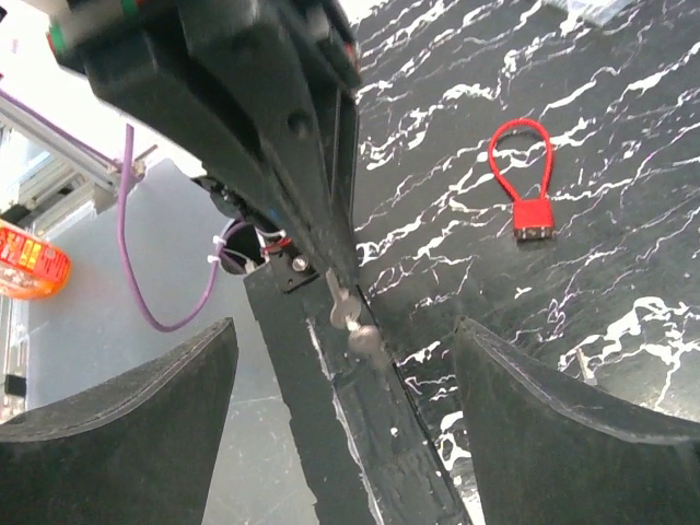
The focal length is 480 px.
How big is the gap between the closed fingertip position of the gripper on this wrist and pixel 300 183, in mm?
50

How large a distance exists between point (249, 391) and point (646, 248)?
15.72 inches

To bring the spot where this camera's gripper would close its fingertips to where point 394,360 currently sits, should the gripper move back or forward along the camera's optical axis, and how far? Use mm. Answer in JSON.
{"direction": "forward", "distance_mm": 300}

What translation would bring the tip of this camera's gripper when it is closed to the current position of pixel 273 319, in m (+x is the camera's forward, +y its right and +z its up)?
(0.380, -0.077, -0.045)

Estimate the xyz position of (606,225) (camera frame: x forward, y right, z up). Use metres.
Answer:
(0.416, 0.226, 0.032)

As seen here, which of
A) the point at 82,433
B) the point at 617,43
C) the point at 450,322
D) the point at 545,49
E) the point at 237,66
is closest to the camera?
the point at 82,433

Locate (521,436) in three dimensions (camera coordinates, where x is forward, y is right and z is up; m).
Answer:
(0.091, 0.033, -0.034)

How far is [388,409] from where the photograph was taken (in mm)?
430

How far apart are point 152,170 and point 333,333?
0.470 metres

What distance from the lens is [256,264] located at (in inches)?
22.73

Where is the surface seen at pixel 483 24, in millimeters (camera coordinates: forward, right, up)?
(587, 166, 295)

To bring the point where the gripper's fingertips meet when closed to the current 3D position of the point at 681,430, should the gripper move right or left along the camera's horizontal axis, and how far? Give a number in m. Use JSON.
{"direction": "right", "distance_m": 0.054}

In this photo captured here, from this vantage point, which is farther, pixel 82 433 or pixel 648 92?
pixel 648 92

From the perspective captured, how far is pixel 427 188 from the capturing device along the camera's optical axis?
51.6 centimetres

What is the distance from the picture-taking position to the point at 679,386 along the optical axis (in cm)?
34.3

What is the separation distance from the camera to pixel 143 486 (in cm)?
8.2

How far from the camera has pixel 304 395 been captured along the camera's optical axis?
0.471 m

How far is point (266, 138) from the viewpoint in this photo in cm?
15.0

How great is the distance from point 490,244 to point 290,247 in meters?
0.230

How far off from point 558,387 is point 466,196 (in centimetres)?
42.0

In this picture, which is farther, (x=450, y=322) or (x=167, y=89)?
(x=450, y=322)

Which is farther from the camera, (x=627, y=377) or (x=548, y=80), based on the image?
(x=548, y=80)

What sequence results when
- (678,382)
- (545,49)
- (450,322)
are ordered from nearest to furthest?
(678,382) < (450,322) < (545,49)

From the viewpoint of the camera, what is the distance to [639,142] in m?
0.436

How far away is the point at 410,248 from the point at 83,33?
396 mm

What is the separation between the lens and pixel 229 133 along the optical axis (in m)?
0.148

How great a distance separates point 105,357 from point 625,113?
0.670 metres
